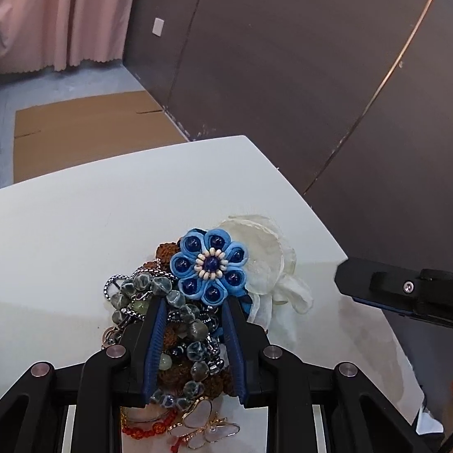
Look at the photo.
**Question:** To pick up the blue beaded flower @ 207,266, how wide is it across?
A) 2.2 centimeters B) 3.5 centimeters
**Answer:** B

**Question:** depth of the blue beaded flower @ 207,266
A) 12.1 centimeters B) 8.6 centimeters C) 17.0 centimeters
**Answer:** A

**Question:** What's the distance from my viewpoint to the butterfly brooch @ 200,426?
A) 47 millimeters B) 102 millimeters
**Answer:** B

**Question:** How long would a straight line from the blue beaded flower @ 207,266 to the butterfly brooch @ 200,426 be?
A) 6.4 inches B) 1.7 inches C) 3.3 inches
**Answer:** C

